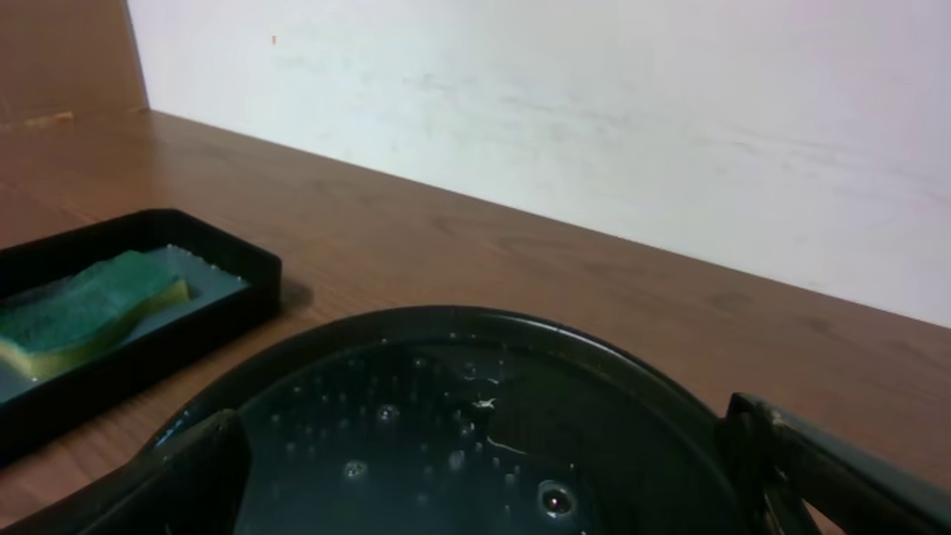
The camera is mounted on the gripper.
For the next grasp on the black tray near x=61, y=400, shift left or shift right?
Aligning the TCP with the black tray near x=61, y=400 requires a shift to the left.
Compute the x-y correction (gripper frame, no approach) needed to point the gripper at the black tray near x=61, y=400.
In the gripper's own frame, pointing the fingers straight at the black tray near x=61, y=400 calls for a shift of 234 millimetres to the left and 112 millimetres down.
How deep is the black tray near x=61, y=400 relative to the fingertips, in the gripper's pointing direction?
Counting only the direction the gripper points, the black tray near x=61, y=400 is ahead of the jaw tips by 142 millimetres.
